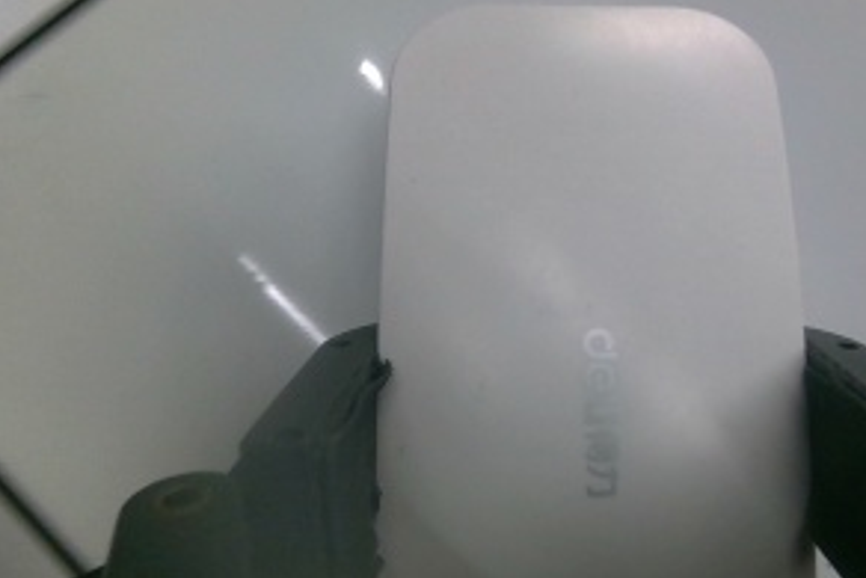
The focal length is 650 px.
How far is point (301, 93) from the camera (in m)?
0.124
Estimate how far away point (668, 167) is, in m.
0.090
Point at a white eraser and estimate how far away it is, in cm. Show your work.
Location: (594, 546)
Edge pixels: (381, 345), (802, 345)
Apparent size = 802 - 381 = 421 px
Physical size ≈ 5.6 cm
Depth = focal length · physical size / apparent size = 650 · 5.6 / 421 = 8.6 cm
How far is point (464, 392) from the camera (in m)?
0.084
